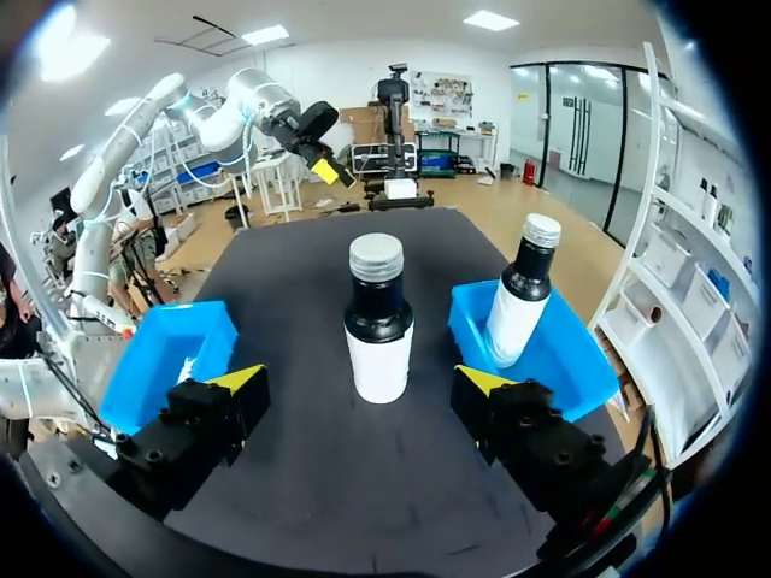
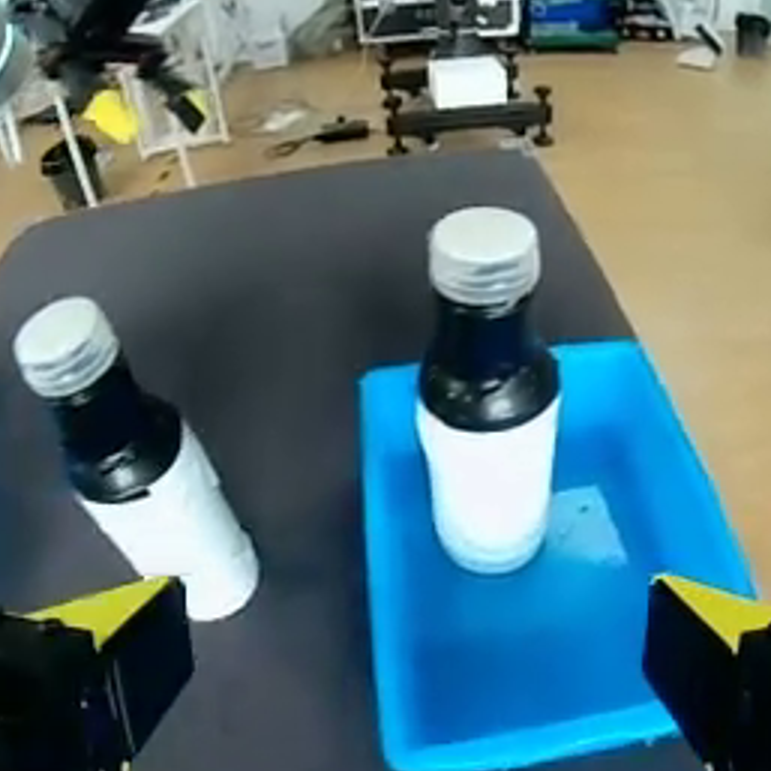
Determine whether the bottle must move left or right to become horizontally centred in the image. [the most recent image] Right.
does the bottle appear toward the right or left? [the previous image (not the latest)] Right.
